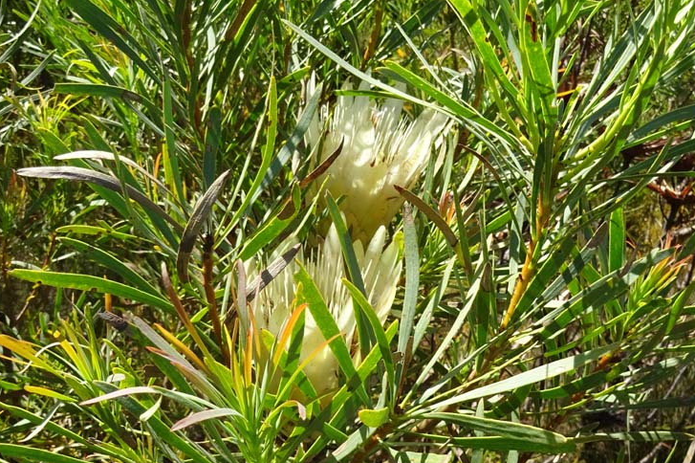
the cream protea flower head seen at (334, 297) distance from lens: 51 centimeters
